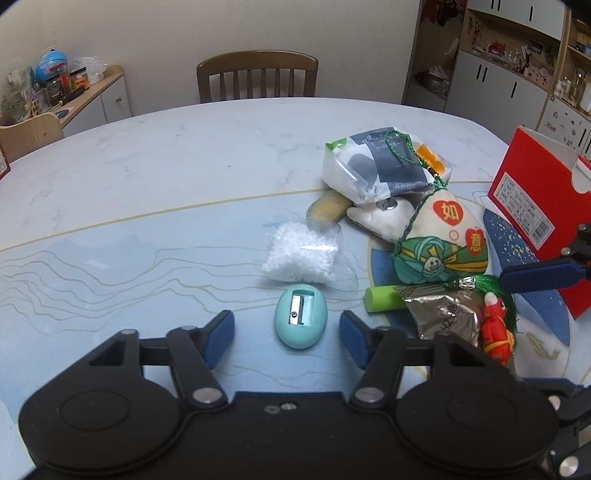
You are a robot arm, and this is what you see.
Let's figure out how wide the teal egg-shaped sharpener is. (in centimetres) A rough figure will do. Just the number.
3
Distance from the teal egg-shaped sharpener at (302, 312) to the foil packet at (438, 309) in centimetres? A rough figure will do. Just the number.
8
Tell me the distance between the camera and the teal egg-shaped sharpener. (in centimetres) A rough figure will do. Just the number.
16
